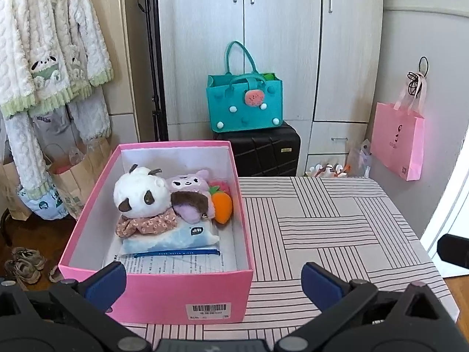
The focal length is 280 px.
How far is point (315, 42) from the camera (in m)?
1.013
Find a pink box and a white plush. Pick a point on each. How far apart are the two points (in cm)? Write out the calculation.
Pink box: pixel (153, 298), depth: about 27.6 cm
White plush: pixel (140, 193), depth: about 36.7 cm
Gap in the image plane: about 11.9 cm
Depth gap = 36.7 - 27.6 = 9.1 cm
Total distance = sqrt(gap in the image plane^2 + depth gap^2) = sqrt(11.9^2 + 9.1^2) = 15.0 cm
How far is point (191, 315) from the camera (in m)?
0.300
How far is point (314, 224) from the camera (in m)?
0.466
